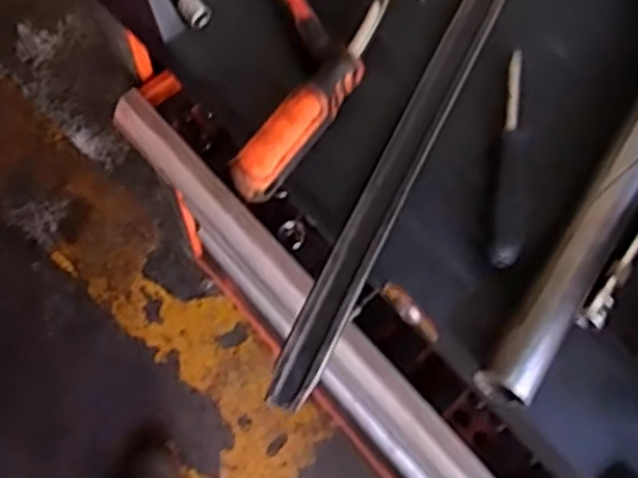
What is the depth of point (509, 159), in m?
0.438
